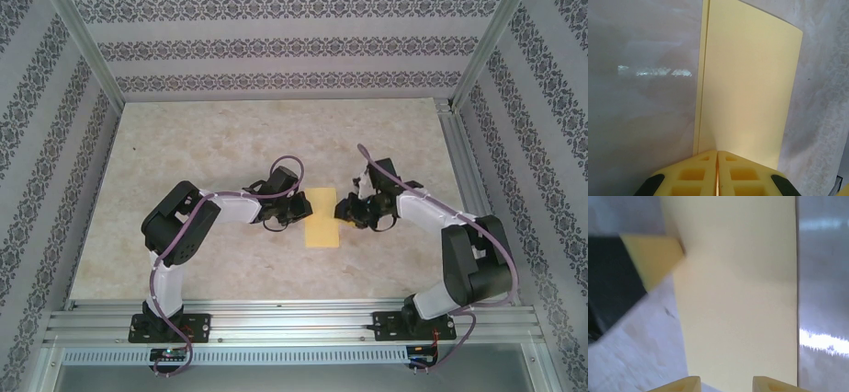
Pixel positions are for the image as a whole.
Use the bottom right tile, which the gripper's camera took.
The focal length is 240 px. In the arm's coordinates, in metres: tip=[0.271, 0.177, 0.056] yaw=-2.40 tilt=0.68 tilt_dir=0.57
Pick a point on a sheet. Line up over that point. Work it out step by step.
Sheet: pixel (735, 270)
Spot straight below the gripper: (786, 334)
Error right in the picture ≈ -0.035 m
Error up in the picture ≈ 0.032 m
Picture right, in the arm's axes = (cos(yaw), sin(yaw)) = (cos(-2.40), sin(-2.40)) = (-0.737, -0.675)
Picture up, in the arm's axes = (-sin(yaw), cos(yaw)) = (0.675, -0.737)
Move = error right · picture right + error up · picture up = -0.035 · (-0.737, -0.675) + 0.032 · (0.675, -0.737) = (0.047, 0.000) m
Target = tip + move = (0.271, 0.177) + (0.047, 0.000) = (0.318, 0.177) m
Distance to move = √(0.047² + 0.000²) = 0.047 m
Lined up before moving (within 0.02 m)? 0.047 ≥ 0.02, so no
